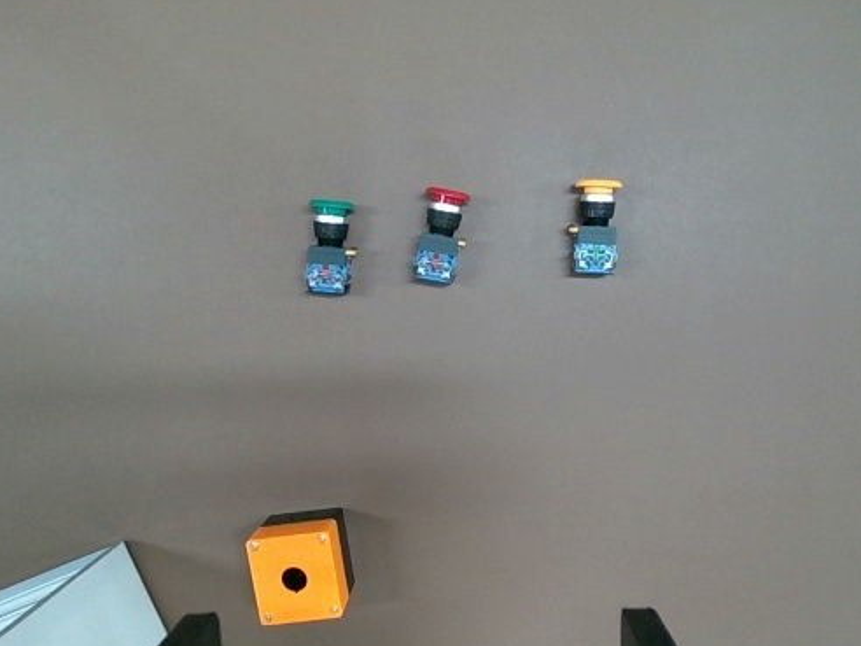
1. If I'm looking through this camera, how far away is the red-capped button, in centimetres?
56.5 centimetres.
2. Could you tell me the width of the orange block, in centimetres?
8.2 centimetres.
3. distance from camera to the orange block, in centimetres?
57.4 centimetres.
